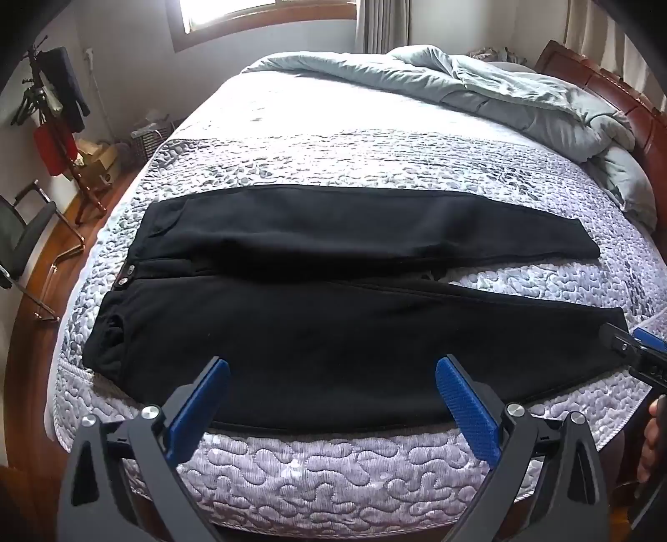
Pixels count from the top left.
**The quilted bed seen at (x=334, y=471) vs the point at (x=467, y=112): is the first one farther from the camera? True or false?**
false

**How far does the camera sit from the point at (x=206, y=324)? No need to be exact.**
10 inches

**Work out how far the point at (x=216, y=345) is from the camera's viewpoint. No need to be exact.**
10 inches

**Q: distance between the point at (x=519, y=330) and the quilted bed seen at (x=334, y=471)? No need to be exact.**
11 inches

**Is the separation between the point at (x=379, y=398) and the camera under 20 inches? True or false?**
true

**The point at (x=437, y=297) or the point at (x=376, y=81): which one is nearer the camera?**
the point at (x=437, y=297)

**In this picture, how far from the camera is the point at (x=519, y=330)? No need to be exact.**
10 inches

